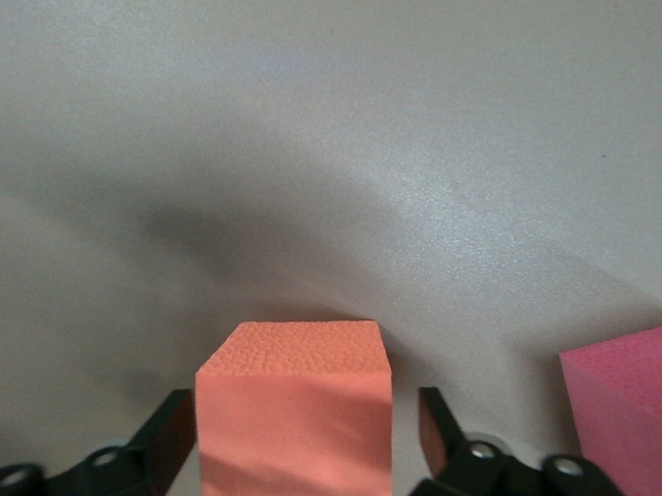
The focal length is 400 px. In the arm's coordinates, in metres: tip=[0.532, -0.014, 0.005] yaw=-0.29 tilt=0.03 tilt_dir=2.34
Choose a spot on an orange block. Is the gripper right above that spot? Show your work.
Orange block: at (295, 397)
Going straight down, the gripper lands at: (307, 395)
Gap right in the image ≈ 0.002 m
Gap up in the image ≈ 0.022 m
Image right, in the arm's axes = (cos(yaw), sin(yaw)) = (cos(-0.29), sin(-0.29)) = (0.958, -0.286)
Image up, in the arm's axes = (-sin(yaw), cos(yaw)) = (0.286, 0.958)
Move = gap right × image right + gap up × image up = 0.002 × (0.958, -0.286) + 0.022 × (0.286, 0.958) = (0.008, 0.021) m
Target = tip + move = (0.532, -0.014) + (0.008, 0.021) = (0.540, 0.007) m
Distance to move = √(0.008² + 0.021²) = 0.022 m
Lined up (within 0.02 m)? 0.022 ≥ 0.02, so no
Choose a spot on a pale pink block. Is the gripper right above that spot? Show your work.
Pale pink block: at (612, 376)
Going straight down, the gripper lands at: (307, 395)
Gap right in the image ≈ 0.109 m
Gap up in the image ≈ 0.017 m
Image right, in the arm's axes = (cos(yaw), sin(yaw)) = (cos(-0.29), sin(-0.29)) = (0.958, -0.286)
Image up, in the arm's axes = (-sin(yaw), cos(yaw)) = (0.286, 0.958)
Move = gap right × image right + gap up × image up = 0.109 × (0.958, -0.286) + 0.017 × (0.286, 0.958) = (0.109, -0.015) m
Target = tip + move = (0.532, -0.014) + (0.109, -0.015) = (0.641, -0.029) m
Distance to move = √(0.109² + (-0.015)²) = 0.110 m
Lined up (within 0.02 m)? 0.110 ≥ 0.02, so no
